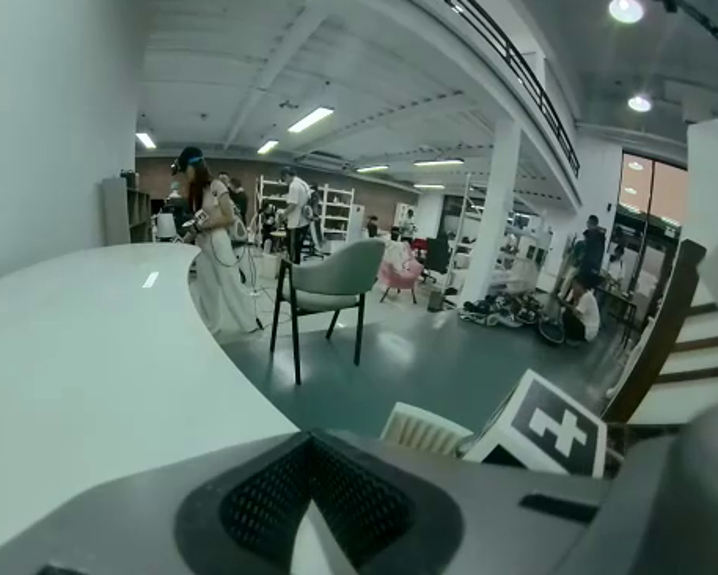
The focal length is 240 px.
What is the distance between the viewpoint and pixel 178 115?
2856 millimetres

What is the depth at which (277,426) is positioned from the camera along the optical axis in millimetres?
122

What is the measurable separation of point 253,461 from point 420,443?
0.245 metres

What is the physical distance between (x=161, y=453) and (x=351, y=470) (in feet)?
0.334

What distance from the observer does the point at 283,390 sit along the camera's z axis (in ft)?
3.636

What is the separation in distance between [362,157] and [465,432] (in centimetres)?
611.9

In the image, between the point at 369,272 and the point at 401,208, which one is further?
the point at 401,208

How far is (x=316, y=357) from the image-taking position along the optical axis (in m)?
1.465

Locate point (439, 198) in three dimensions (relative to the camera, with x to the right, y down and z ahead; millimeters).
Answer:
(1880, -2047, 5454)

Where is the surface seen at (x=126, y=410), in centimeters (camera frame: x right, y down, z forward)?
(-14.1, 7.5, 9.0)

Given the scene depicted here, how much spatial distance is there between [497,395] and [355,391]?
0.976m

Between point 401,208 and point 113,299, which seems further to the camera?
point 401,208

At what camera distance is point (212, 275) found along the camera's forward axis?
1654mm

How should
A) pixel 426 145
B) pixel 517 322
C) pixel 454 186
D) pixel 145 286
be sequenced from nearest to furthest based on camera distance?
1. pixel 145 286
2. pixel 517 322
3. pixel 426 145
4. pixel 454 186

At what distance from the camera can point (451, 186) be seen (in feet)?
17.827

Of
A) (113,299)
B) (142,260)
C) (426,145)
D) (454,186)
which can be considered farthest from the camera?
(454,186)

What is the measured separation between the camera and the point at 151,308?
21.3 cm

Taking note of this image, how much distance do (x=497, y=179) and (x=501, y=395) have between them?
2.469 metres

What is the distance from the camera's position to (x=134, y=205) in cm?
104.7

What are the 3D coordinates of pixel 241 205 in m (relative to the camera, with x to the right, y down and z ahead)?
(-1.958, -1.475, 3.680)

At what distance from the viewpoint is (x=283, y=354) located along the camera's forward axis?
1423mm

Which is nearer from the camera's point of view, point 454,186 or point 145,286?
point 145,286

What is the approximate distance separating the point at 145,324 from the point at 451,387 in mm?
1627
